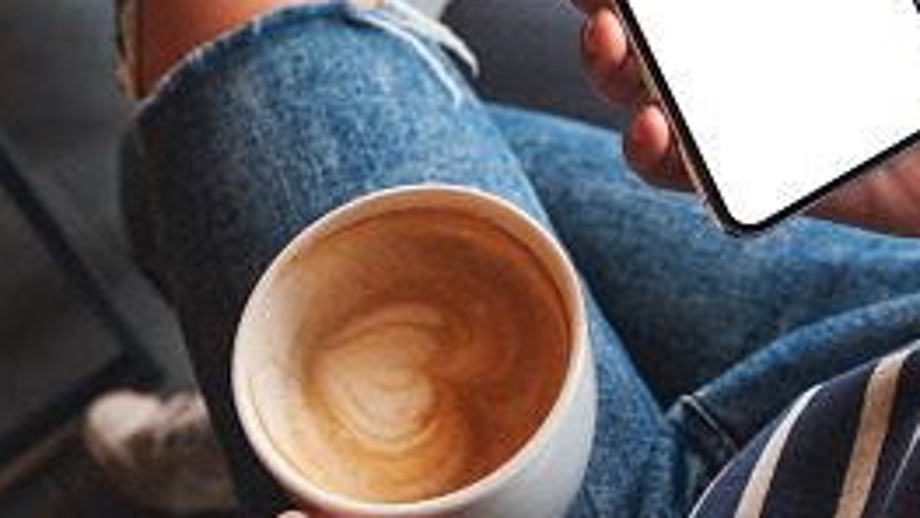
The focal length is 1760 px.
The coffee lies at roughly 17 in from the camera.
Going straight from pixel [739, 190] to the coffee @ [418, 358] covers 4 in.
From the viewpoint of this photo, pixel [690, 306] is 20 in away.
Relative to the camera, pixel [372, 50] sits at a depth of 20 in.
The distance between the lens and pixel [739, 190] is 18 in.
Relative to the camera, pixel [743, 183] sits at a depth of 18 in.
